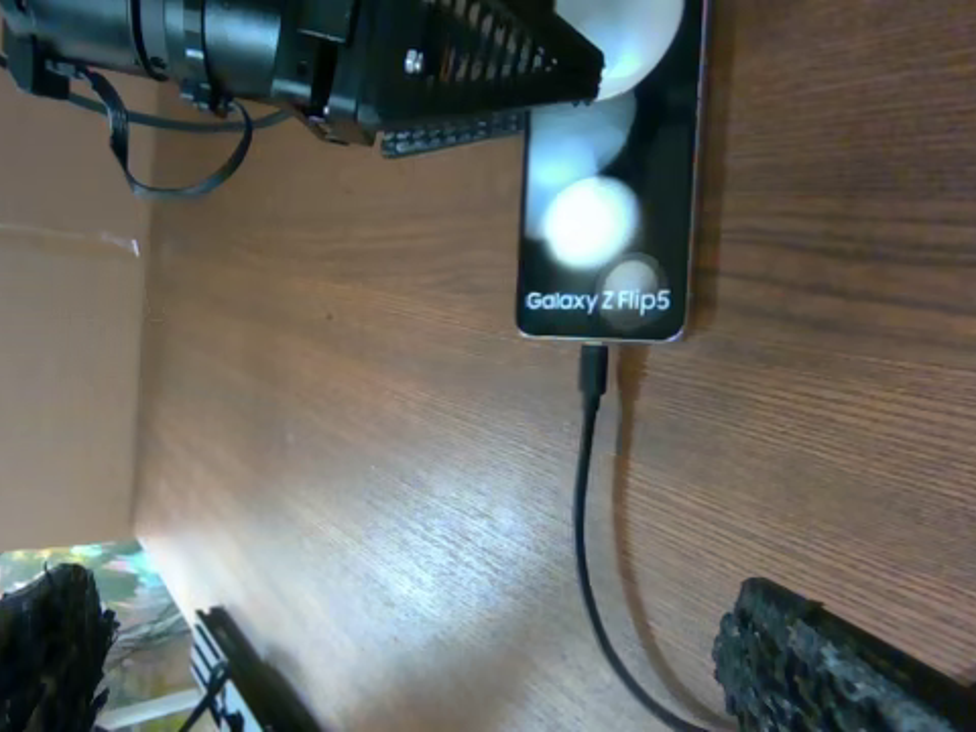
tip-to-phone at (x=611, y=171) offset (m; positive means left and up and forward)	(-0.070, +0.034, +0.183)
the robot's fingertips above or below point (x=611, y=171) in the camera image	below
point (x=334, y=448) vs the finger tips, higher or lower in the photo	higher
